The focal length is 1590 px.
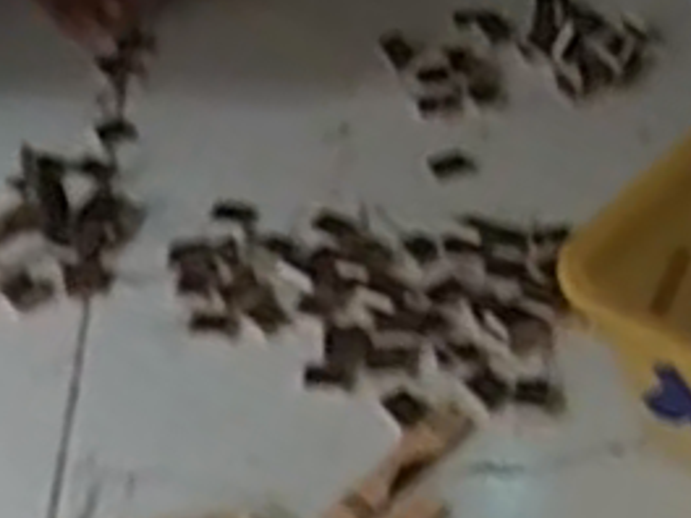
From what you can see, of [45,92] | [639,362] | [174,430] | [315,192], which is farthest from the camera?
[45,92]

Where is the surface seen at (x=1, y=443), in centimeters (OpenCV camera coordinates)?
(-17.9, 9.7, 86.6)

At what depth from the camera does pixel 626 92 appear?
3.301 feet

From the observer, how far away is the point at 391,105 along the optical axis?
101.9 cm

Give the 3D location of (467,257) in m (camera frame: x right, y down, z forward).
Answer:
(0.069, -0.001, 0.910)

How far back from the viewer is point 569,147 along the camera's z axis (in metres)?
0.968

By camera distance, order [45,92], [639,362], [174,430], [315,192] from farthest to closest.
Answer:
[45,92] → [315,192] → [174,430] → [639,362]

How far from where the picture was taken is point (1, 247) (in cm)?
94.1

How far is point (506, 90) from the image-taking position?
1.018m

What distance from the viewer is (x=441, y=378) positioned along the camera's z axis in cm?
84.7

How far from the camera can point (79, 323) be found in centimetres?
91.2

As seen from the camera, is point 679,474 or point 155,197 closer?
point 679,474

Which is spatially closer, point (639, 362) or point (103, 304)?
point (639, 362)

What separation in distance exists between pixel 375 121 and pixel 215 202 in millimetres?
119

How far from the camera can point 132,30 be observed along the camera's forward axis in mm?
1088

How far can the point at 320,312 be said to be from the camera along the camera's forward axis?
0.888m

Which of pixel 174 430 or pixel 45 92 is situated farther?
pixel 45 92

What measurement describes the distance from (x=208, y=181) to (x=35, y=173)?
0.329 ft

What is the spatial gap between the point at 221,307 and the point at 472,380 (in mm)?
153

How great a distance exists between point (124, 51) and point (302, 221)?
211 millimetres

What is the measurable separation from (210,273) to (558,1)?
0.315 meters

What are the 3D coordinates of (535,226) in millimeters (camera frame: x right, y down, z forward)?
(110, -19, 922)

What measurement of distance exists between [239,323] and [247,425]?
0.243ft
